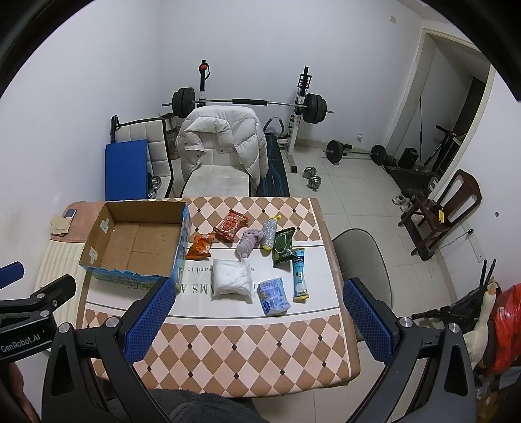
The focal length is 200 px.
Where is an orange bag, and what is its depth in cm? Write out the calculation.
Location: (200, 247)
Edge pixels: (197, 260), (202, 234)
Span in the image = sqrt((202 - 197)**2 + (260 - 234)**2) = 26 px
Real span ~ 8.0 cm
Distance = focal length * real span / span in the image = 200 * 8.0 / 26 = 61.5 cm
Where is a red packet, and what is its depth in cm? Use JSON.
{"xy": [232, 225], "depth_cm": 64.4}
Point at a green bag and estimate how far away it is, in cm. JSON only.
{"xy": [284, 247], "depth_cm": 59.1}
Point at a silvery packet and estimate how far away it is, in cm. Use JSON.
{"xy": [270, 234], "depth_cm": 62.4}
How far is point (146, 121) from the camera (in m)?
0.984
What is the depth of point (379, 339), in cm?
6.8
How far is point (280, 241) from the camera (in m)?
0.606
